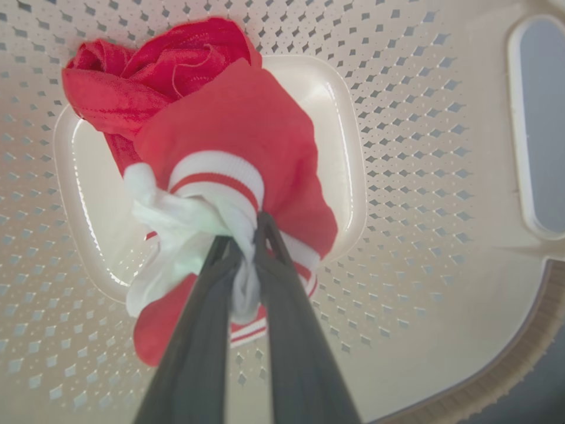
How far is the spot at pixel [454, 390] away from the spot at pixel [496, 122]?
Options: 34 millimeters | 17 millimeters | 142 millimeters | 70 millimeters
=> 142 millimeters
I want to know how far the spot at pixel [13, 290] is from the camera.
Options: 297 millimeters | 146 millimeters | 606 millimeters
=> 146 millimeters
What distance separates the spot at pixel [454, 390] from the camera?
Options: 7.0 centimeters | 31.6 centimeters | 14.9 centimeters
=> 14.9 centimeters
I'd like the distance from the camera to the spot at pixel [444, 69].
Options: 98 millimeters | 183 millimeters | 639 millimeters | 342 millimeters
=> 183 millimeters
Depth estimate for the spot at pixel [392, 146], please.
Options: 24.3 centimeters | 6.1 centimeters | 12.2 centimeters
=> 24.3 centimeters
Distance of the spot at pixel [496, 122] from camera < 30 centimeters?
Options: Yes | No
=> Yes
